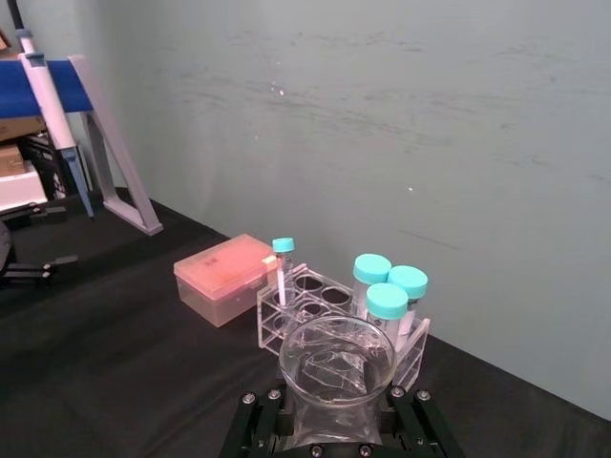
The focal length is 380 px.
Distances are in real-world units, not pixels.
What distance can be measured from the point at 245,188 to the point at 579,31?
754mm

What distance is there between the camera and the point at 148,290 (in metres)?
0.508

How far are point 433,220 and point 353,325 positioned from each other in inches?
23.54

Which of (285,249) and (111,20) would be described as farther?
(111,20)

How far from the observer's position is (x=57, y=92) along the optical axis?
51.2 centimetres

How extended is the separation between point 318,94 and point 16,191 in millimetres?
1448

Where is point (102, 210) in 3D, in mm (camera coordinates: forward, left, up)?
(719, 389, 37)

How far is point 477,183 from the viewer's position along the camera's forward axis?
628mm

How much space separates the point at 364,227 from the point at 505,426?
505 mm

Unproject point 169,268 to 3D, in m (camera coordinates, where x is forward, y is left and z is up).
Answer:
(0.554, 0.200, -0.058)

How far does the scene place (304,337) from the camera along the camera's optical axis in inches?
5.91

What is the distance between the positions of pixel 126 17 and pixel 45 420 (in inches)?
43.87

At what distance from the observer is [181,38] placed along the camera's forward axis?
3.162 ft

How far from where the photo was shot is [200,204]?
1186mm

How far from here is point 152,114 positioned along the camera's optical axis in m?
1.178

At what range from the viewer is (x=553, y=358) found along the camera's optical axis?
25.58 inches

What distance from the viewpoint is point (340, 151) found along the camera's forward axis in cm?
78.1

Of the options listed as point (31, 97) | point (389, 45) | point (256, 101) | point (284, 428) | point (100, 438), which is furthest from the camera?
point (256, 101)

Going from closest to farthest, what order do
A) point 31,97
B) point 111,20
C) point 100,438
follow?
point 100,438 < point 31,97 < point 111,20

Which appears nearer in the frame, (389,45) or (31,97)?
(31,97)

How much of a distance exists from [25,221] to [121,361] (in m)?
0.187

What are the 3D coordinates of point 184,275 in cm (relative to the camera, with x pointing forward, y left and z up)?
(45.7, 14.6, -5.6)
